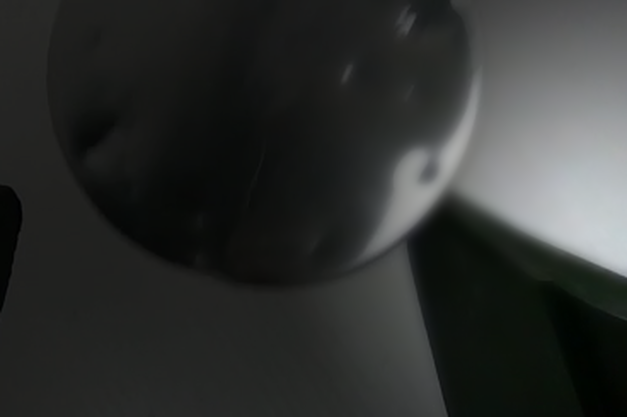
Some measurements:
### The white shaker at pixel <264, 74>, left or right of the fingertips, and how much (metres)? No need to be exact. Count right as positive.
0.01

